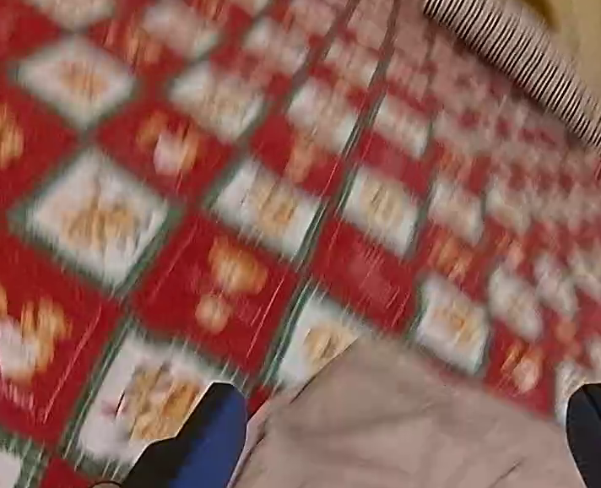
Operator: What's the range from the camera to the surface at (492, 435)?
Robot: 31.8 cm
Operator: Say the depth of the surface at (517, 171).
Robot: 76.6 cm
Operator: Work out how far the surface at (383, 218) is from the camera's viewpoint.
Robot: 45.3 cm
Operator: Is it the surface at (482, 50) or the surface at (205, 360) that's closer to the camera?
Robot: the surface at (205, 360)
